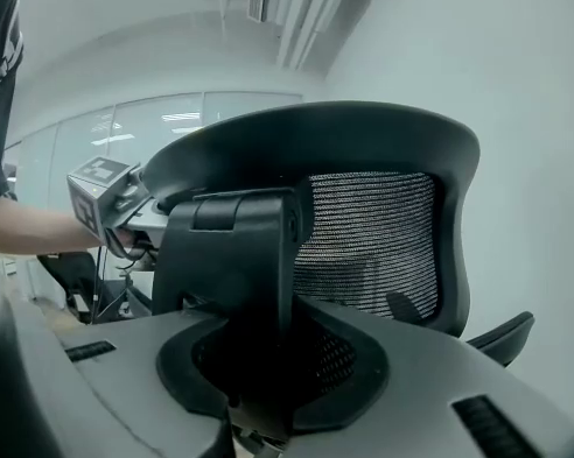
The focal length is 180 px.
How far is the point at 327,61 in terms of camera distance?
4.739 ft

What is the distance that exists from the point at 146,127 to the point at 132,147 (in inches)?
9.78

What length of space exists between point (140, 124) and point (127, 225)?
6.689 ft

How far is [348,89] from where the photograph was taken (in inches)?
48.77

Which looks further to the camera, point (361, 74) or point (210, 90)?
point (210, 90)

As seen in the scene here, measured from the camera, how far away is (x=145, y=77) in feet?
3.82

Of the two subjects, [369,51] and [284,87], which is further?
[284,87]

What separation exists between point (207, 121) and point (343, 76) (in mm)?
1404

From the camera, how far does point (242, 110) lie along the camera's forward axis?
1.48m

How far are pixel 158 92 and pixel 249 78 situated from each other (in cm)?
100.5

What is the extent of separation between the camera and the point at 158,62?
1159 millimetres

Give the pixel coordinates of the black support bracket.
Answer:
[226, 258]

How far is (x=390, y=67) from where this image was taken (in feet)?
2.48

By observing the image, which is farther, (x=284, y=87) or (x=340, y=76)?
(x=284, y=87)

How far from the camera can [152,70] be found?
1166mm

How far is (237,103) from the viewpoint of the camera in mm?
1463

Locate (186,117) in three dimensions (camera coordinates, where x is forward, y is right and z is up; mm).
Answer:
(1370, -1004, 1084)

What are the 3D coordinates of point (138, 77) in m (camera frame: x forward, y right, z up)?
(1.139, -1.675, 1.633)
